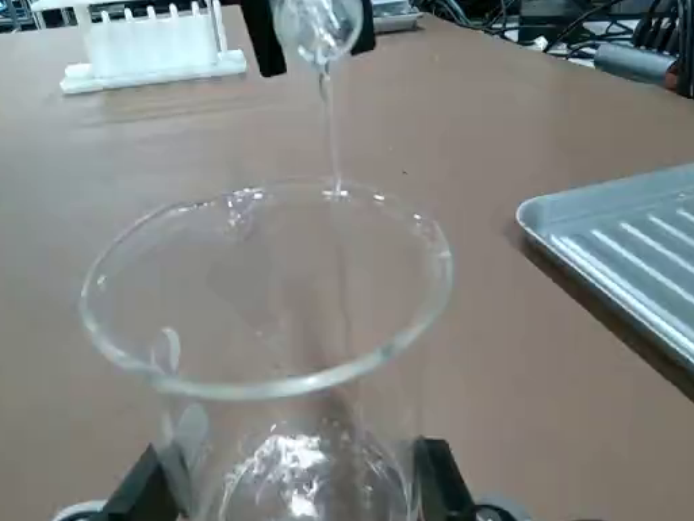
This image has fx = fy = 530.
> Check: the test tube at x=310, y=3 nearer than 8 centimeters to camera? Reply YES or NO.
NO
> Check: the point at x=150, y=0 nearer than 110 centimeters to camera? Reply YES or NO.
YES
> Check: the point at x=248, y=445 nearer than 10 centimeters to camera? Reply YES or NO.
NO
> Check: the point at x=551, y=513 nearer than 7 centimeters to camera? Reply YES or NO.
NO
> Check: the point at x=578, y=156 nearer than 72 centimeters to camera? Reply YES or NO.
YES
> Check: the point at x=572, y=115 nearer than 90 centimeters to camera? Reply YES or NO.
YES
